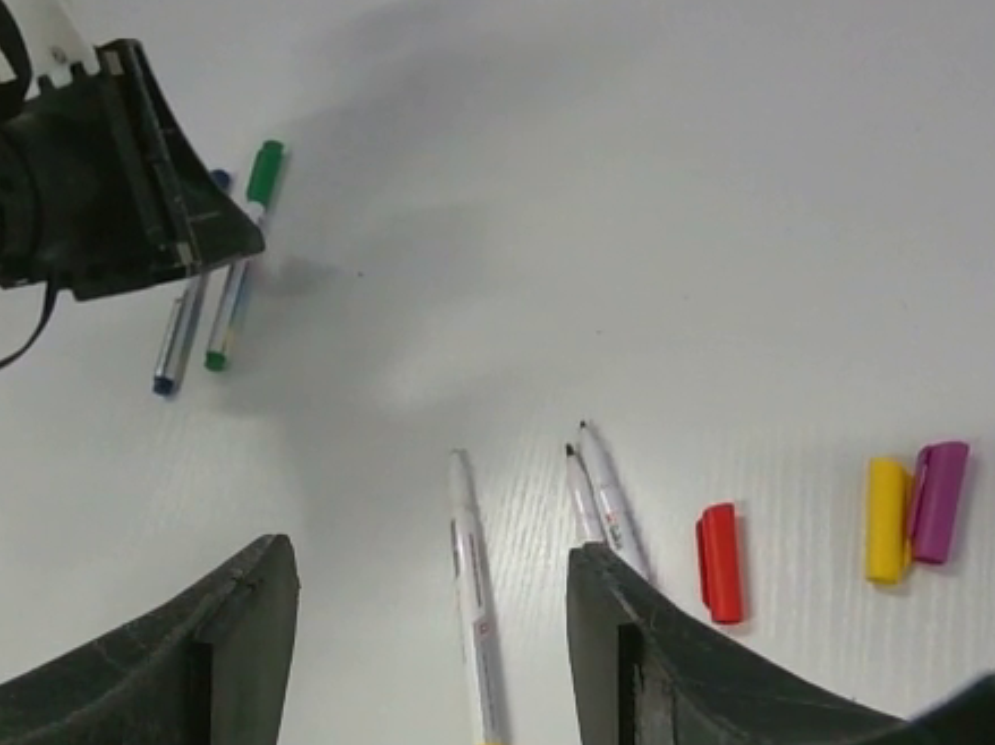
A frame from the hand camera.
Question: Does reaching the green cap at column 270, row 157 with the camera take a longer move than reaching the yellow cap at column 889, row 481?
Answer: Yes.

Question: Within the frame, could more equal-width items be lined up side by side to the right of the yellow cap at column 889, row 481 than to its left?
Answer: No.

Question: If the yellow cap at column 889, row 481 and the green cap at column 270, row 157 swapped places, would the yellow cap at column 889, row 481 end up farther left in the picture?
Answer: Yes.

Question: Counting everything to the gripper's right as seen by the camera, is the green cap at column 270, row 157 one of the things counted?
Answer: No.

